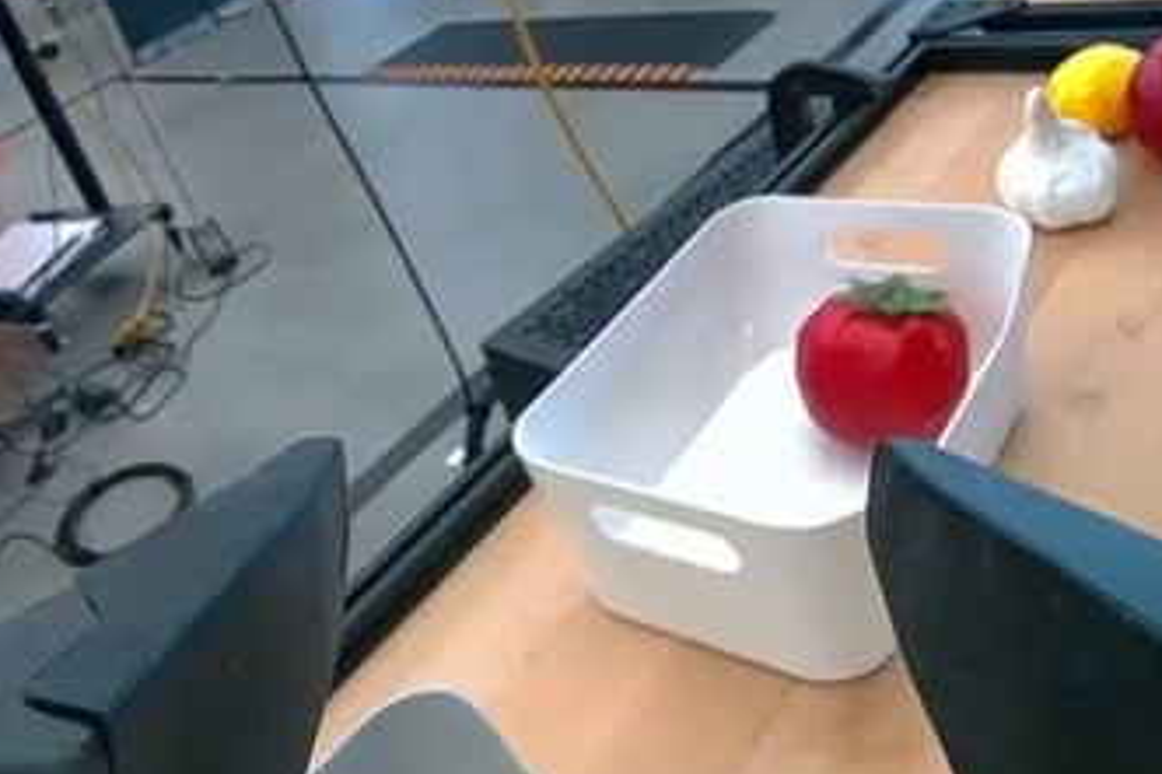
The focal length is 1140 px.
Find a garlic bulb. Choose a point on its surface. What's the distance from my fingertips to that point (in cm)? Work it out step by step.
Where the fingertips would meet: at (615, 510), depth ≈ 11.0 cm
Garlic bulb: at (1055, 166), depth ≈ 56.5 cm
Forward = object depth − fingertip depth = 56.5 − 11.0 = 45.5 cm
Right of the fingertips ≈ 26.3 cm
Down from the fingertips ≈ -9.2 cm
Total distance = √(forward² + right² + down²) = √(45.5² + 26.3² + (-9.2)²) = 53.4 cm
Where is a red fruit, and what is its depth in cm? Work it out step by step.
Pixel: (887, 334)
Opposite edges: (800, 371), (967, 352)
Apparent size = √((967 − 800)² + (371 − 352)²) = 168 px
Physical size ≈ 6.0 cm
Depth = focal length × physical size ÷ apparent size = 1140 × 6.0 ÷ 168 = 40.7 cm
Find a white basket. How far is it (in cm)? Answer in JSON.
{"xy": [768, 562], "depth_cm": 35.9}
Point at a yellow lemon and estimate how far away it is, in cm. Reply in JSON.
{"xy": [1086, 89], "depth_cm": 62.1}
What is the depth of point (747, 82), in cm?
321.5
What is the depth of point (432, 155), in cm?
348.6
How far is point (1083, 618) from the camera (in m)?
0.074
